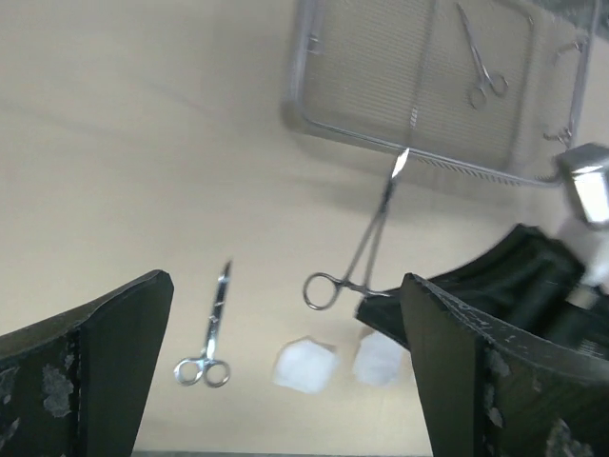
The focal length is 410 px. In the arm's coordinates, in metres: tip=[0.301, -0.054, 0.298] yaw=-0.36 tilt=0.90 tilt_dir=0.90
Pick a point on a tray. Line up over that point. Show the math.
Tray: pixel (356, 67)
Going straight down, the gripper lands at: (195, 236)
Offset right in the picture ~ 0.172 m
Offset up in the picture ~ 0.188 m
Picture right, in the arm's axes = (cos(yaw), sin(yaw)) = (cos(-0.36), sin(-0.36)) = (0.936, -0.352)
Picture up, in the arm's axes = (-sin(yaw), cos(yaw)) = (0.352, 0.936)
Move = offset right * picture right + offset up * picture up = 0.172 * (0.936, -0.352) + 0.188 * (0.352, 0.936) = (0.227, 0.115) m
New position = tip + move = (0.301, -0.054) + (0.227, 0.115) = (0.528, 0.061) m
Distance to move = sqrt(0.227**2 + 0.115**2) = 0.254 m
Lined up already (within 0.02 m)? 0.254 >= 0.02, so no
